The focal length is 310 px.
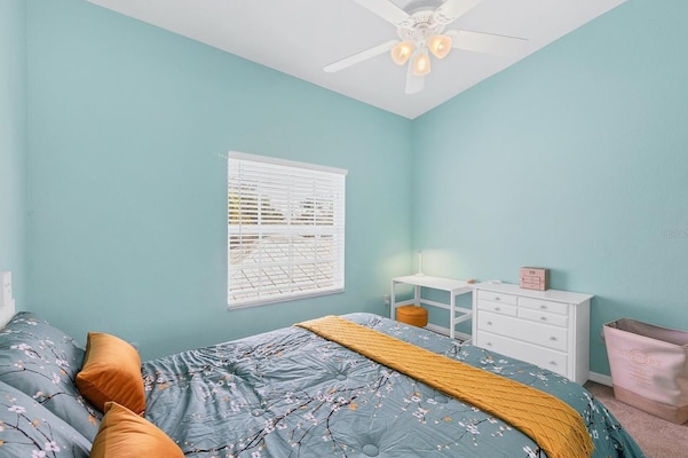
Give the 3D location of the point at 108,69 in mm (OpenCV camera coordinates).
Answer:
(-1618, -1093, 2111)

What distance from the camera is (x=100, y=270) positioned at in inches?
82.5

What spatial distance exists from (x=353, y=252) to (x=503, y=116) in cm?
212

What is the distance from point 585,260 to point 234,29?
347cm

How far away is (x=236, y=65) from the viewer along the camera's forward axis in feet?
8.77

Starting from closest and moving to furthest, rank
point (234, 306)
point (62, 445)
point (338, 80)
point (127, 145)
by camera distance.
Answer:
1. point (62, 445)
2. point (127, 145)
3. point (234, 306)
4. point (338, 80)

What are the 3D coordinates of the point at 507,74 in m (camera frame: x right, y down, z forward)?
(1.66, -1.56, 3.24)

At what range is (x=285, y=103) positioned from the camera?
2.97 meters

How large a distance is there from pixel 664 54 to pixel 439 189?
2066 millimetres

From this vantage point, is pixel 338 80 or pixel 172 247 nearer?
pixel 172 247

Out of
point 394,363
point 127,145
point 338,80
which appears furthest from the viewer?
point 338,80

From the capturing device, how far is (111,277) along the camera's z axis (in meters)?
2.13

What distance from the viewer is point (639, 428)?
2.04 m

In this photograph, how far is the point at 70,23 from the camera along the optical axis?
6.51 feet

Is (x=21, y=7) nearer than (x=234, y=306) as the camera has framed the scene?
Yes

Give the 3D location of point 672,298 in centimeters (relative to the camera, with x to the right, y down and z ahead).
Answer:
(241, 51, 234)

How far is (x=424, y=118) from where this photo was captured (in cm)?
401

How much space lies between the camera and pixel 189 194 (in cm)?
244

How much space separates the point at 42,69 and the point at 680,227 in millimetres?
4444

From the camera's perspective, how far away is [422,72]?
1.90m

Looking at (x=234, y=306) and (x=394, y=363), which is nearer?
(x=394, y=363)

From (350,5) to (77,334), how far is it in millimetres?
2919

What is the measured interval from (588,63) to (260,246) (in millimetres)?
3271
